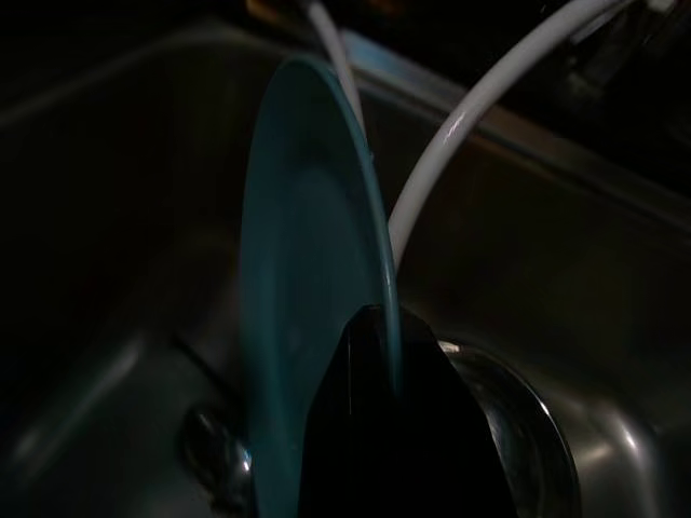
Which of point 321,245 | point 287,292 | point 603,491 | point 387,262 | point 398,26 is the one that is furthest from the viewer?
point 603,491

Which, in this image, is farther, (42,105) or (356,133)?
(42,105)

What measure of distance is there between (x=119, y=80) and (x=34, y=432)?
0.654 ft

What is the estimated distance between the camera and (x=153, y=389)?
295mm

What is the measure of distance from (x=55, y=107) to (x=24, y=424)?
0.579 ft

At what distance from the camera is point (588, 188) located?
29.0cm

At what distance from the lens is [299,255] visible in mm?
184

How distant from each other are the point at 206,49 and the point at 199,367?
8.35 inches

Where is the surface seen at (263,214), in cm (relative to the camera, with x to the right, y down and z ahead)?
(-4.0, -1.8, 21.2)

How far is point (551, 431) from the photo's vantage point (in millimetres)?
325

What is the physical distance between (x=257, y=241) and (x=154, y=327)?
0.146 meters

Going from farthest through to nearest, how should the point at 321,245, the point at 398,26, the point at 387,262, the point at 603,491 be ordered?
the point at 603,491, the point at 398,26, the point at 321,245, the point at 387,262

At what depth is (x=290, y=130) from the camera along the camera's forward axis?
0.167m

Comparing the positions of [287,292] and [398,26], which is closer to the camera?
[287,292]

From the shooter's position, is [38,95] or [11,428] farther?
[11,428]

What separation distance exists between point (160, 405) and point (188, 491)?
0.058m

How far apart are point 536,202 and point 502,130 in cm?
5.4

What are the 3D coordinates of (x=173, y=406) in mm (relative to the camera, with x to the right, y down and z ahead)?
(-117, 105, 292)

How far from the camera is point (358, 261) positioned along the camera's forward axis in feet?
0.430

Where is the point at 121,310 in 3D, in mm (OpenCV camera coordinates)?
(-156, 41, 299)

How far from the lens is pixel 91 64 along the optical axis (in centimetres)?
19.7

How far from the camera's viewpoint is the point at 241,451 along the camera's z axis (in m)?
0.281

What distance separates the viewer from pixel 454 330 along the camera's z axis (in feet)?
1.304
